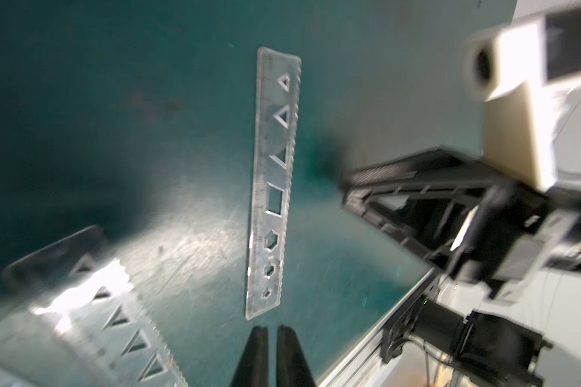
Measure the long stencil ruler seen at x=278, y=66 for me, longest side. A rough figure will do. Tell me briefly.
Around 16 centimeters long.
